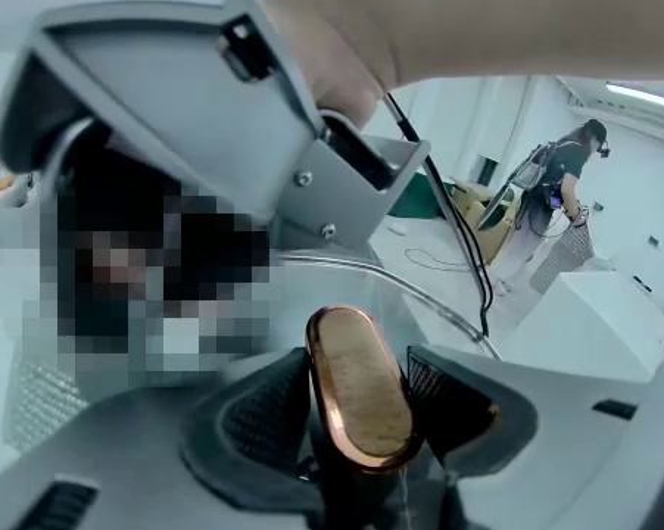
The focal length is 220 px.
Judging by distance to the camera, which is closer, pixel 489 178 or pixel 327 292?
pixel 327 292

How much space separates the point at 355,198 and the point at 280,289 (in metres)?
0.14

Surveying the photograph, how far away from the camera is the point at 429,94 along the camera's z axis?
217.2cm

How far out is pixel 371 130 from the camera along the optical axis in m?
2.53

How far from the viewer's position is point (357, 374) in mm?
67

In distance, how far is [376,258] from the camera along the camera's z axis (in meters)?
0.28

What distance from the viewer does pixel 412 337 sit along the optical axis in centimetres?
18.9

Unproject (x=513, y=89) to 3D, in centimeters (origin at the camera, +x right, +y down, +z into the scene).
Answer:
(275.5, -269.8, 212.5)

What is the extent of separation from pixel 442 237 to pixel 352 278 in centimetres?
227.8

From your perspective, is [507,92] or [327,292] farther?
[507,92]

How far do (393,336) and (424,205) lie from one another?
2570 mm

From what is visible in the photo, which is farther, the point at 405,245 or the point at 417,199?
the point at 417,199

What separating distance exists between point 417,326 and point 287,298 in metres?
0.12

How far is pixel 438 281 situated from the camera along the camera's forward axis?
1.57 metres

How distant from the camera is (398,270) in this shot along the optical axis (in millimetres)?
1610

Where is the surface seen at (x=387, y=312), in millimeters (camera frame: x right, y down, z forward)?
(53, 47, 209)

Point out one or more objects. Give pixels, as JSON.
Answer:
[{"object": "glass pot lid", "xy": [387, 280]}]

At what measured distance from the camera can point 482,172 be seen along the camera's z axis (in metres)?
2.99
